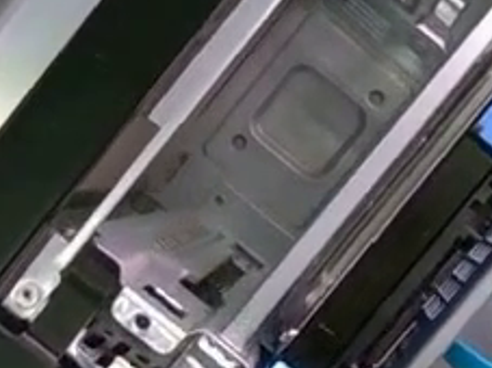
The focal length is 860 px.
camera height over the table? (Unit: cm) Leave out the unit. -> 34.3
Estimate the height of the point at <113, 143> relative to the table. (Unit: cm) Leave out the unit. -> 17.0
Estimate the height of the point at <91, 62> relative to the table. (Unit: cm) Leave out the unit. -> 17.2
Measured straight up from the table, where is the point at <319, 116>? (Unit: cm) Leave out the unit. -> 0.0
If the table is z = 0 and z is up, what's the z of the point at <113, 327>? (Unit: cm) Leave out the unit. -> 15.7
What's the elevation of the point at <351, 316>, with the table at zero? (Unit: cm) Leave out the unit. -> 15.1
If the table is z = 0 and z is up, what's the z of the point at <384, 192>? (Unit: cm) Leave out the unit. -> 14.5
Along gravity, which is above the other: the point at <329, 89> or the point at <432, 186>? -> point at <432, 186>
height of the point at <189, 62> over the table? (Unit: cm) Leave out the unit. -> 16.6
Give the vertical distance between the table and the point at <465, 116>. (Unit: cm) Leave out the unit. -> 14.7
